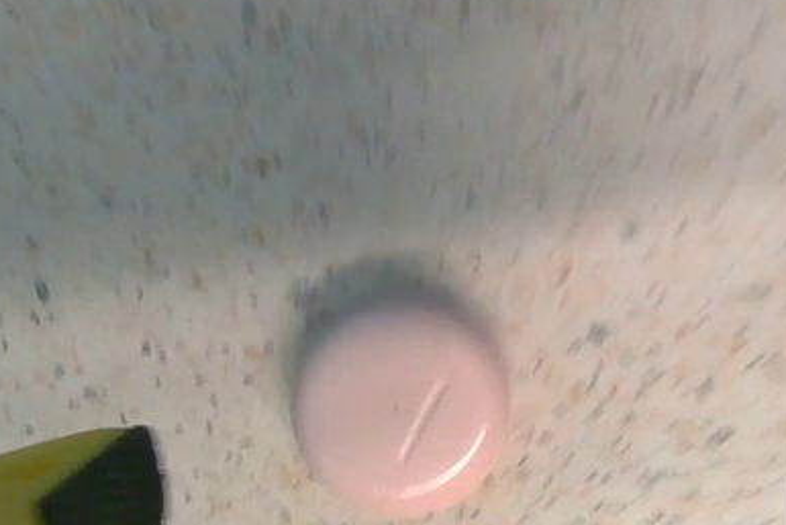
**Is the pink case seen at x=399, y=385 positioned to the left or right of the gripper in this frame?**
Left, no doubt.

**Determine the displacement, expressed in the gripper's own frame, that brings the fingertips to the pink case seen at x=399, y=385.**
You'd move 19 mm to the left, 52 mm down and 74 mm forward.

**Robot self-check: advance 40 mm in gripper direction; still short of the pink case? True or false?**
True.

